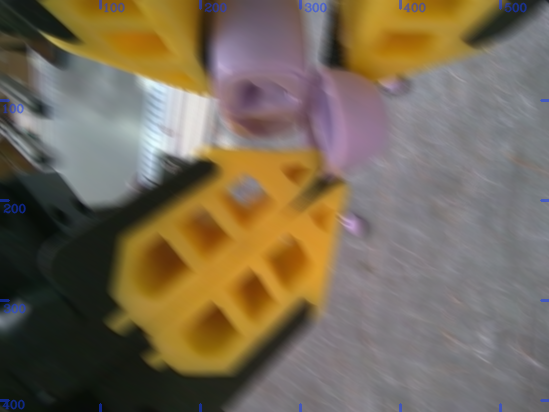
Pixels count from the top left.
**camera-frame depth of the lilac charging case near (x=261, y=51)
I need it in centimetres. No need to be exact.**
6

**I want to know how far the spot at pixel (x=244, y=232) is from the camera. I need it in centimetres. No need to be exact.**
8

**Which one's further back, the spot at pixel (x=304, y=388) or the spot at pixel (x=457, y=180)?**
spot at pixel (x=304, y=388)

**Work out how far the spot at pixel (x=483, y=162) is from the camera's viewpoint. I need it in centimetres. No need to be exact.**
23

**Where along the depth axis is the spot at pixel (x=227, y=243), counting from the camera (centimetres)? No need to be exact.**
8

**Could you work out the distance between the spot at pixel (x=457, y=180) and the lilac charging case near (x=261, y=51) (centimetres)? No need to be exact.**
22

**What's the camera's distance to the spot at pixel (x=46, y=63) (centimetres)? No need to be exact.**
67

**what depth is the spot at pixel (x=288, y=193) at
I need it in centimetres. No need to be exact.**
8

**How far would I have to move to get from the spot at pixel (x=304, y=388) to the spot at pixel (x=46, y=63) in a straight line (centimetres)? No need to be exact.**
76

